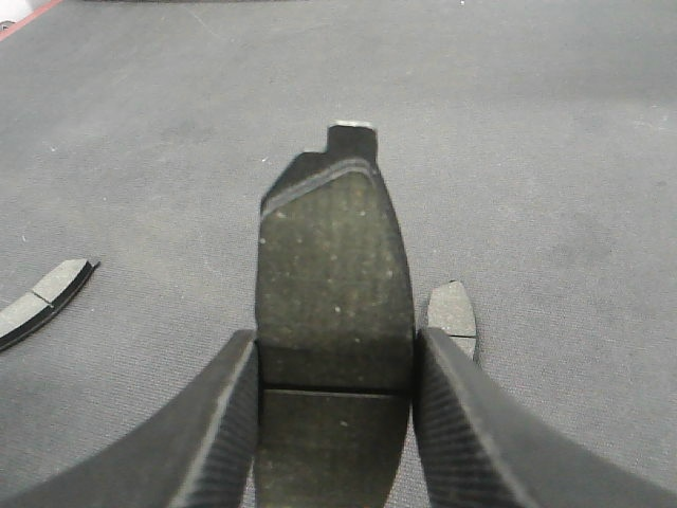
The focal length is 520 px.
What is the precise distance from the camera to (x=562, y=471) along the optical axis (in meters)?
0.066

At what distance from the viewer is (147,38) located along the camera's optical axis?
85.1 cm

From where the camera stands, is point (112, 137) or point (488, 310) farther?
point (112, 137)

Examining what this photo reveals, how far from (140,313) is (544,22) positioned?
611mm

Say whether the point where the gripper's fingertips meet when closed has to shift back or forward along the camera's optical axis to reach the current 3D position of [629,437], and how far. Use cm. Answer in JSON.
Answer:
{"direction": "forward", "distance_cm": 18.9}

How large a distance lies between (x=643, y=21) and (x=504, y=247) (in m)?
0.435

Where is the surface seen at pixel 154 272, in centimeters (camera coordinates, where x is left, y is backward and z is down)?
(16.2, -46.7, 3.2)

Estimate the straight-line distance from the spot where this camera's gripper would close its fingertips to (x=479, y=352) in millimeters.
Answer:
265

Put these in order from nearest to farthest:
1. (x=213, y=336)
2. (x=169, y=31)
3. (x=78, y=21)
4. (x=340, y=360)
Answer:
1. (x=340, y=360)
2. (x=213, y=336)
3. (x=169, y=31)
4. (x=78, y=21)

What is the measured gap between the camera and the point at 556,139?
0.516 metres

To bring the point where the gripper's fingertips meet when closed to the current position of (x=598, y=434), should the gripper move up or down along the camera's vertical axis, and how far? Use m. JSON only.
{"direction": "down", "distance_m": 0.088}

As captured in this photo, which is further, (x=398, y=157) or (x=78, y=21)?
(x=78, y=21)

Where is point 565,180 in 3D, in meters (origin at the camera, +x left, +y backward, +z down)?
(-0.204, -0.472, -0.051)

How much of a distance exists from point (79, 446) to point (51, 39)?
0.798m

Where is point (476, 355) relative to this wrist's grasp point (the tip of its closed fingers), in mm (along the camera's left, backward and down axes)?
(-95, -240, 51)

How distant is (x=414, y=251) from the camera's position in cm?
43.8

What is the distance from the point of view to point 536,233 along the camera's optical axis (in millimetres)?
432

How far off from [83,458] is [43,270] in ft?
0.679

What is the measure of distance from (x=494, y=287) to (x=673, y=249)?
0.138 metres

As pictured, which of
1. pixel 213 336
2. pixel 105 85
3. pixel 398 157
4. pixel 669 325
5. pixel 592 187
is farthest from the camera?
pixel 105 85

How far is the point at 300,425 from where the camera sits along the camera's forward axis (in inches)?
4.41

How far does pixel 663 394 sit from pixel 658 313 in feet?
0.205

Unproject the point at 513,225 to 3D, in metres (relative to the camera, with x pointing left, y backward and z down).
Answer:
(-0.148, -0.442, -0.009)

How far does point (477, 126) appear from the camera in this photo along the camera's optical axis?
0.550 meters

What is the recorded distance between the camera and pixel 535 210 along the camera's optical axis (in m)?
0.451

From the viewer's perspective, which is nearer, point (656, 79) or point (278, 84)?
point (656, 79)

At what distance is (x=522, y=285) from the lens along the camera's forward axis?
397 mm
